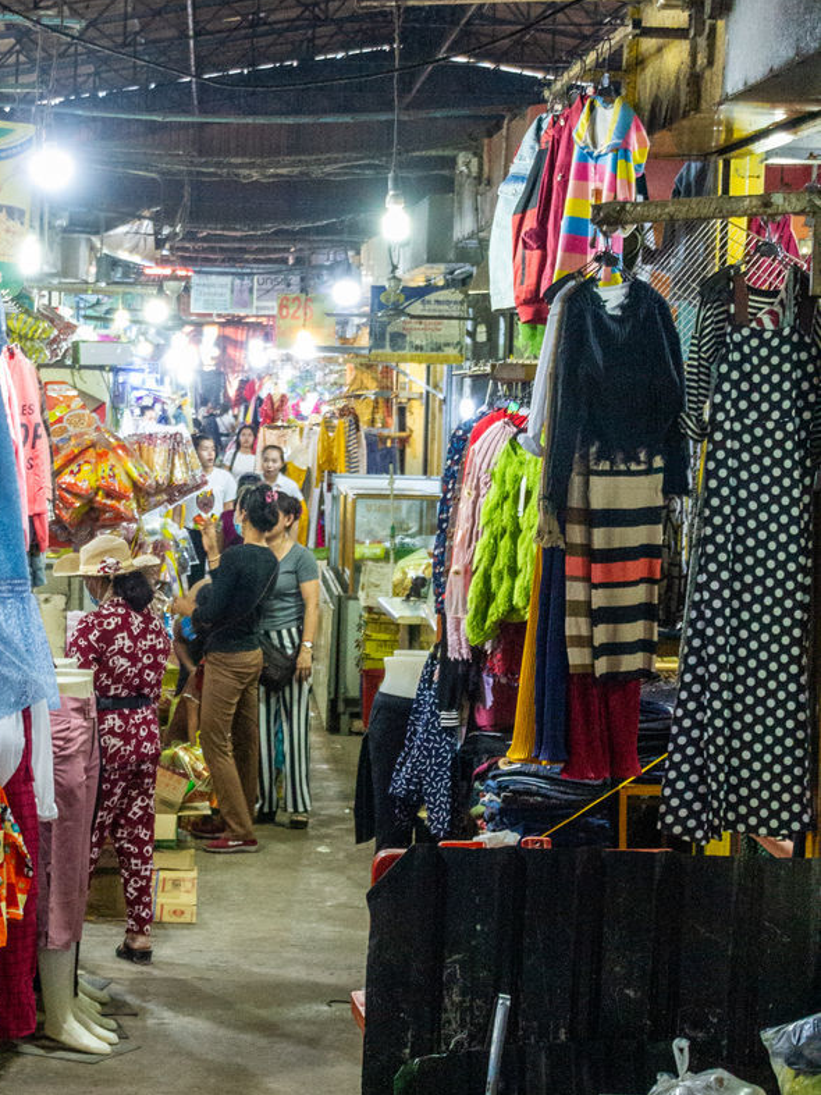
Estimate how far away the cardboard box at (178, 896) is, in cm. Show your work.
Edges: (175, 869), (175, 924)
Real size ≈ 26.3 cm
Apparent size = 924 - 869 = 55 px
Focal length ≈ 1680 px
Depth = focal length * real size / apparent size = 1680 * 26.3 / 55 = 803.3 cm
